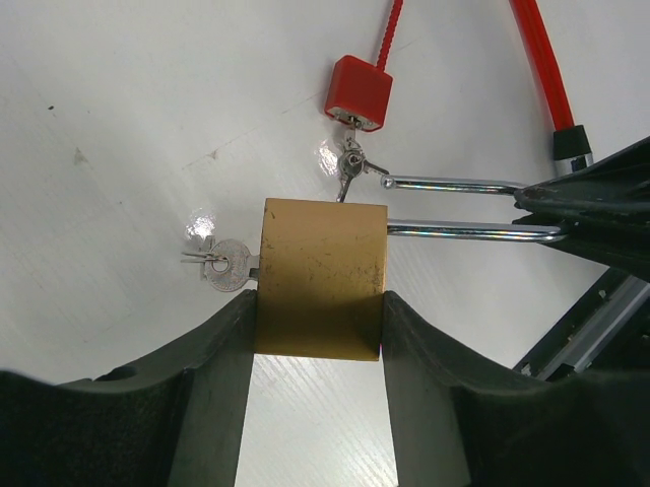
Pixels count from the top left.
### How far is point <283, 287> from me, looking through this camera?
5.4 inches

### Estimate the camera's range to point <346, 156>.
9.1 inches

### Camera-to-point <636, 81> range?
13.3 inches

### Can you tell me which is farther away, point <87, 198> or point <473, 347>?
point <473, 347>

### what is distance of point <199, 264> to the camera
8.1 inches

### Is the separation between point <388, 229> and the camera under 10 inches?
yes

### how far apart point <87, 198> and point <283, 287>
4.5 inches

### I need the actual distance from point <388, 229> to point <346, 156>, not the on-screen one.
3.8 inches

